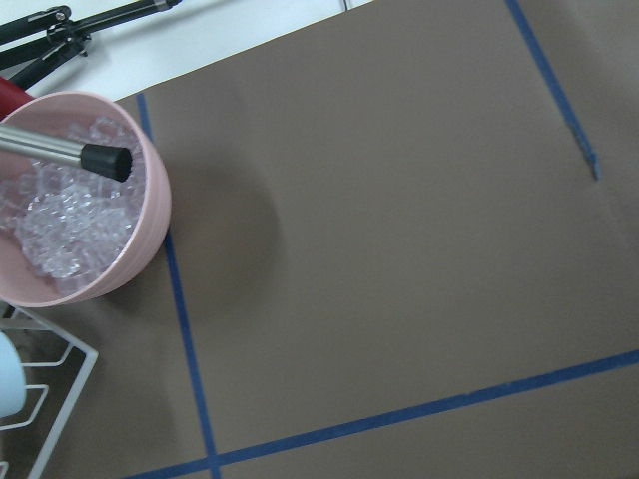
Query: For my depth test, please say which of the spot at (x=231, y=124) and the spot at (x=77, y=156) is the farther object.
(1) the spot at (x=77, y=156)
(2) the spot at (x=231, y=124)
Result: 2
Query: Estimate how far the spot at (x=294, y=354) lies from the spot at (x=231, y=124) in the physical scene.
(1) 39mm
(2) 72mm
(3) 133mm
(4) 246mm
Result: 4
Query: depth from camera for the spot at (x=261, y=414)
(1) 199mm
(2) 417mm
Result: 2
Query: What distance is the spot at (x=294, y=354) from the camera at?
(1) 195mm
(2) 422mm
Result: 2
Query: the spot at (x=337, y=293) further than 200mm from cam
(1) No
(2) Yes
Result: 2
